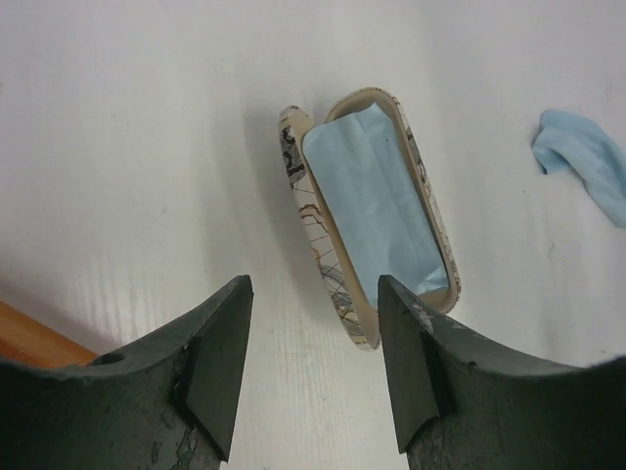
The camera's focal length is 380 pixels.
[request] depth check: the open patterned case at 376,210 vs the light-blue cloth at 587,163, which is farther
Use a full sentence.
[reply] Of the open patterned case at 376,210 and the light-blue cloth at 587,163, the one farther from the camera is the light-blue cloth.
